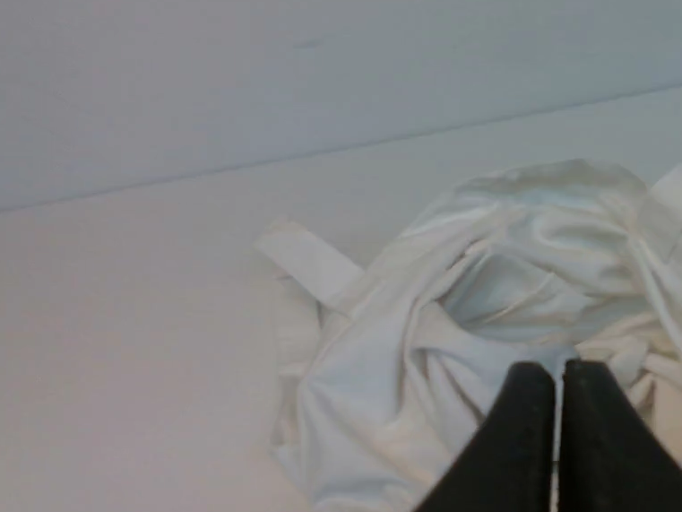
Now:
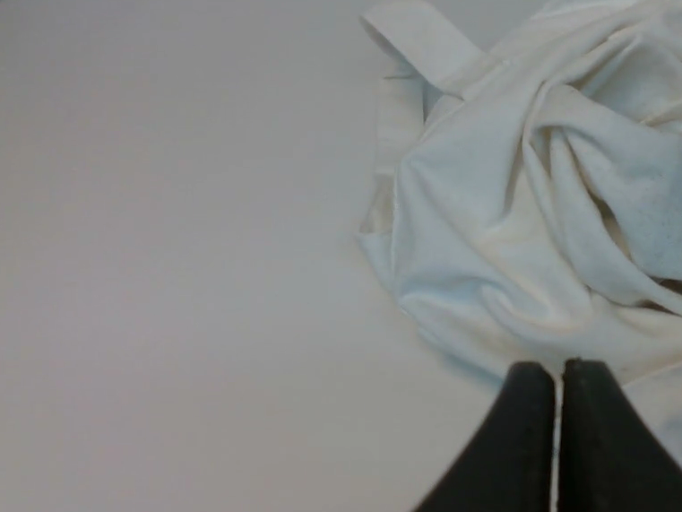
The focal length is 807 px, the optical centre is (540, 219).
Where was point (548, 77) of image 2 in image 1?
[420, 294]
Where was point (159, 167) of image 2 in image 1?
[74, 396]
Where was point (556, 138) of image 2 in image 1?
[431, 355]
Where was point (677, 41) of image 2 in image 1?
[522, 246]
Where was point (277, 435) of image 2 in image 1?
out of view
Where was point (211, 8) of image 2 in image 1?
[106, 224]
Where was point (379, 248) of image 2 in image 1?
[290, 460]
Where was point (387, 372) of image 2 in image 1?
out of view
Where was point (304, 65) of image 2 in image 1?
[202, 273]
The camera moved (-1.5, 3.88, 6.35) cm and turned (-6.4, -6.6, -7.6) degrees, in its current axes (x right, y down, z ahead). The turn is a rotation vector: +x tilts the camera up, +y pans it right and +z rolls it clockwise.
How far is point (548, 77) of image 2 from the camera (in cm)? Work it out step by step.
Same point in image 1: (420, 294)
Lens distortion: small
Without the rotation = (420, 294) rotated by (6.4, 6.6, 7.6) degrees = (511, 193)
Disparity in y = 193 - 77 = 116 px
Pixels from centre = 193 - 219 = -26 px
Depth = (focal length · move down - pixels from centre · move ahead) / disparity = (807 · 3.88 - (-26) · 6.35) / 116 = (3131.16 - (-165.1)) / 116 = 3296.26 / 116 = 28.4 cm
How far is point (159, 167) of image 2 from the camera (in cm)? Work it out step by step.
Same point in image 1: (74, 396)
Lens distortion: small
Without the rotation = (74, 396) rotated by (6.4, 6.6, 7.6) degrees = (184, 244)
Disparity in y = 244 - 167 = 77 px
Pixels from centre = 244 - 219 = 25 px
Depth = (focal length · move down - pixels from centre · move ahead) / disparity = (807 · 3.88 - 25 · 6.35) / 77 = (3131.16 - 158.75) / 77 = 2972.41 / 77 = 38.6 cm
